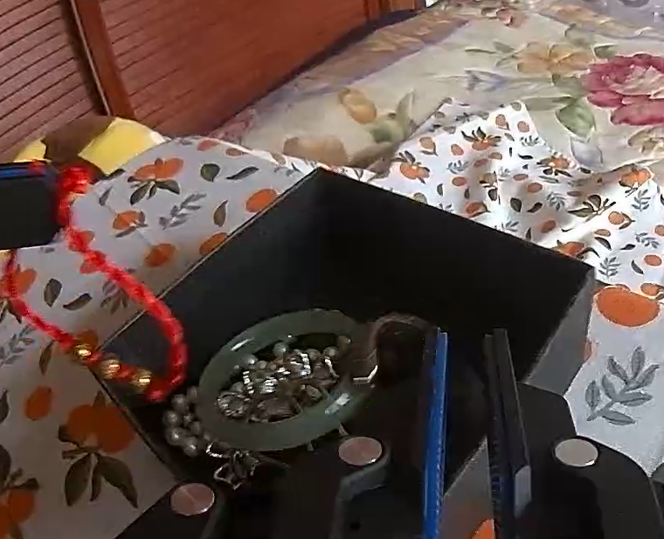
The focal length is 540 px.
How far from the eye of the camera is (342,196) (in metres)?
0.22

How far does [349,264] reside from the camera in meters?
0.24

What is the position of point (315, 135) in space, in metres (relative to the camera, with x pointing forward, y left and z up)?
(0.796, 0.028, 0.199)

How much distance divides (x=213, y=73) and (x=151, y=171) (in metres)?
0.67

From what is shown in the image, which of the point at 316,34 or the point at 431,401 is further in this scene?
the point at 316,34

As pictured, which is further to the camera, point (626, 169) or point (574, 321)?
point (626, 169)

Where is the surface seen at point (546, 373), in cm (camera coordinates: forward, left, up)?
(14.6, -6.1, -3.1)

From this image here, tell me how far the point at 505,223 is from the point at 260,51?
0.67 m

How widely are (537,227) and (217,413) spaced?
1.728 ft

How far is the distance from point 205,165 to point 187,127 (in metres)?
0.67

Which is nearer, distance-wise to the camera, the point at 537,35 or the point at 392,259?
the point at 392,259

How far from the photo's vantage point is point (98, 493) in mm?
202

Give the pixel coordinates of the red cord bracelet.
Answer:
[91, 254]

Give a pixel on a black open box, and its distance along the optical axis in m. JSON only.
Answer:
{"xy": [376, 236], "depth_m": 0.217}

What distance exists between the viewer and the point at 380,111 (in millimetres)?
851

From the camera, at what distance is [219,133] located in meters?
0.89

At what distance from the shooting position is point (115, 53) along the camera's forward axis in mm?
817

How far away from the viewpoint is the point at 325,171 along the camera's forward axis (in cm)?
22.4

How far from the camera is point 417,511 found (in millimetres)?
73

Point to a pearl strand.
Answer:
(183,420)

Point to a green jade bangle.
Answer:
(282, 384)
